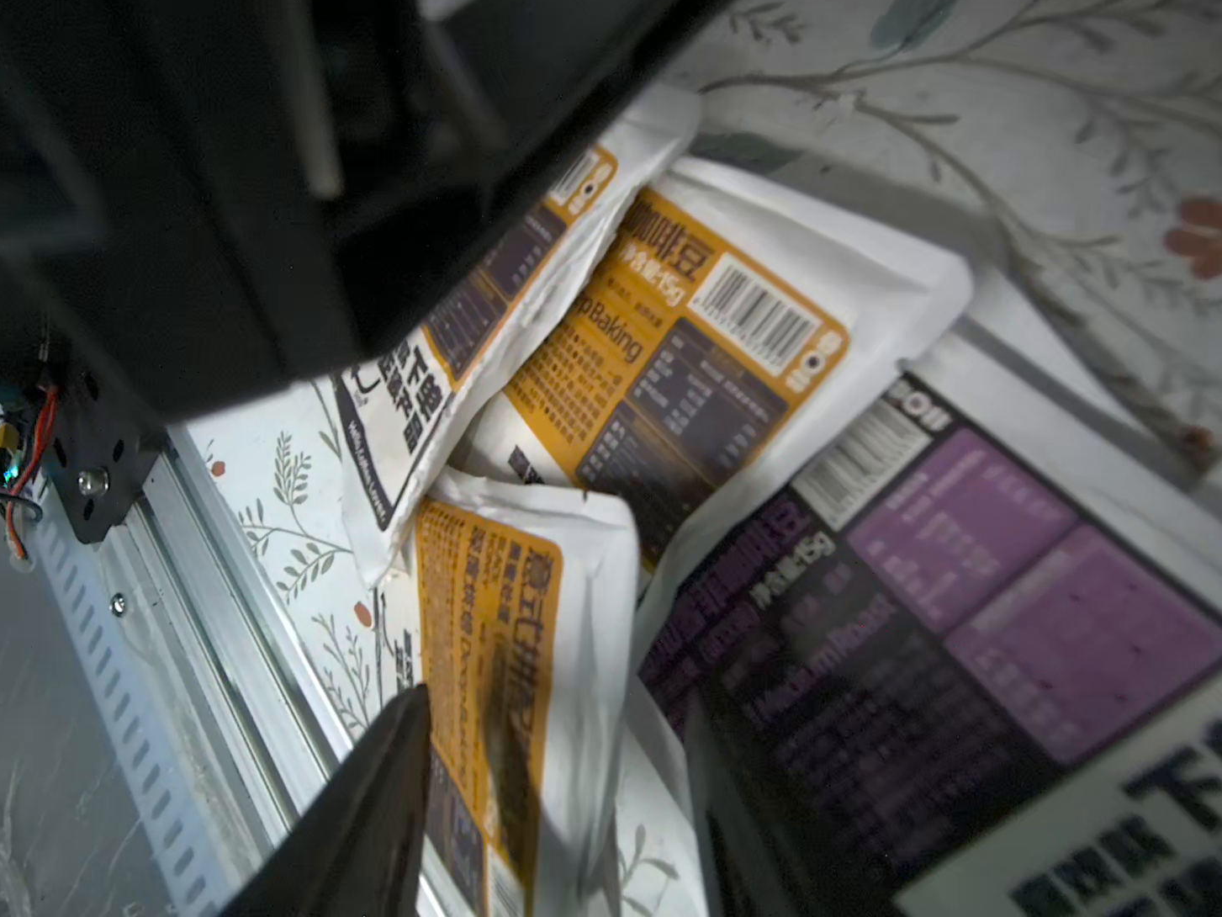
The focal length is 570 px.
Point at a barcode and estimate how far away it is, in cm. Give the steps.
Location: (766, 322)
Endpoints: (707, 278), (800, 351)
Apparent span = √((800 − 707)² + (351 − 278)²) = 118 px
True span ≈ 2.1 cm
Depth = focal length × true span / apparent span = 570 × 2.1 / 118 = 10.1 cm
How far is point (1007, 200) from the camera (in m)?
0.108
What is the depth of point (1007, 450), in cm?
9.0
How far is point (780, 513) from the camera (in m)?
0.108
